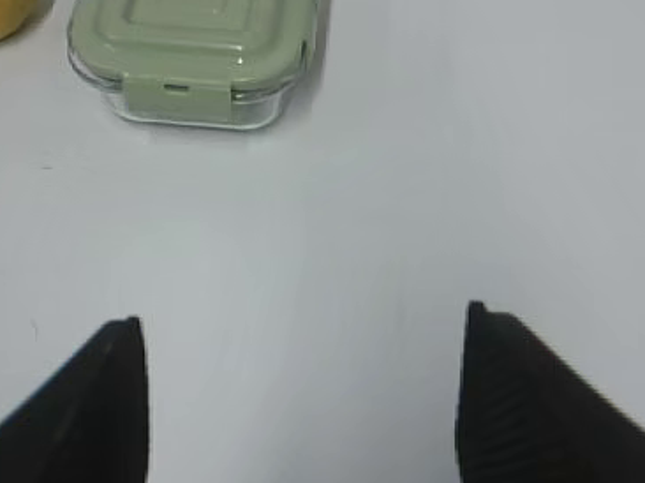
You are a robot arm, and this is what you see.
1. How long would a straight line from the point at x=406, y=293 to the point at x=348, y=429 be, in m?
approx. 0.064 m
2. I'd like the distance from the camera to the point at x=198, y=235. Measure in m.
approx. 0.381 m
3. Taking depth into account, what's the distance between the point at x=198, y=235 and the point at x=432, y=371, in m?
approx. 0.117 m
